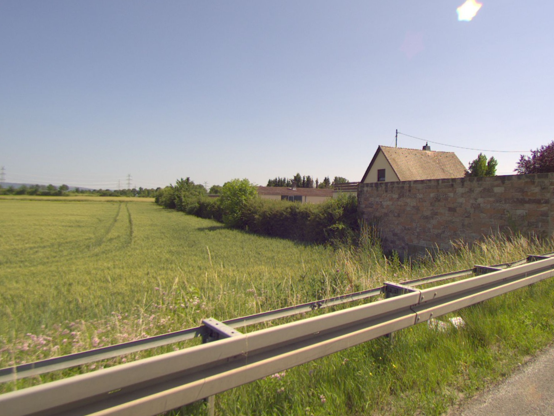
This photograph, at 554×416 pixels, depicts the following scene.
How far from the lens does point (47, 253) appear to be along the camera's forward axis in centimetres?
1741

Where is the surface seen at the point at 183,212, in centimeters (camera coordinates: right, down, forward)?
(-1328, 62, 5476)

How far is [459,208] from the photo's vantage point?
12.2m

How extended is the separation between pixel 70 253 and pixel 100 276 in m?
8.95

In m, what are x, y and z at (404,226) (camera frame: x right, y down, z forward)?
(5.04, 0.72, 14.77)

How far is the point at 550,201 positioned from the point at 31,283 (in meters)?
12.8

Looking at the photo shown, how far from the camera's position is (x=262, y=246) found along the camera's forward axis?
59.0ft

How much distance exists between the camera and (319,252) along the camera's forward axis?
15.5 meters

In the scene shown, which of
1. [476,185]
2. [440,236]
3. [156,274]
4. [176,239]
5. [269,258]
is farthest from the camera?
[176,239]

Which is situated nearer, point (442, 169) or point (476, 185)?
point (476, 185)

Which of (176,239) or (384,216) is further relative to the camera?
(176,239)

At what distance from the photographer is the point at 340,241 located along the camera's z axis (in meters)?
16.3

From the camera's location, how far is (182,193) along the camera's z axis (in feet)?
204

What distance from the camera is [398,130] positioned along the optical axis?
40.4 meters

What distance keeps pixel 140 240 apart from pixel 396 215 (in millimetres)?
14765

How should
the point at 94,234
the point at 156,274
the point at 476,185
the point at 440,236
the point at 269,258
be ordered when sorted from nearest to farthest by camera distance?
1. the point at 156,274
2. the point at 476,185
3. the point at 440,236
4. the point at 269,258
5. the point at 94,234

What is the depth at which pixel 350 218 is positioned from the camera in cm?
1725

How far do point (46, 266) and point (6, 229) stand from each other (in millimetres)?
19637

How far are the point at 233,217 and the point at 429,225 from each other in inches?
749

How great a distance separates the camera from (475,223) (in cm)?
1160

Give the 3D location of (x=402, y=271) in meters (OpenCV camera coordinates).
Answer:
(3.53, 1.70, 10.50)

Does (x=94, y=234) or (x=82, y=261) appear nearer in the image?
(x=82, y=261)

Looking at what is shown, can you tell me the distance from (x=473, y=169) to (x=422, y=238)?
3200 centimetres
